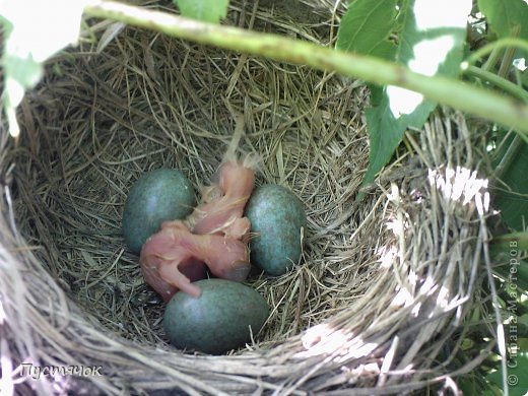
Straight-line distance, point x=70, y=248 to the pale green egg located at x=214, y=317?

0.056 metres

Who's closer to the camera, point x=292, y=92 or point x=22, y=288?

Point x=22, y=288

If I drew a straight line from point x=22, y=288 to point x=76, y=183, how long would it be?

0.071 metres

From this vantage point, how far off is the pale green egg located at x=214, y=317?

0.266 metres

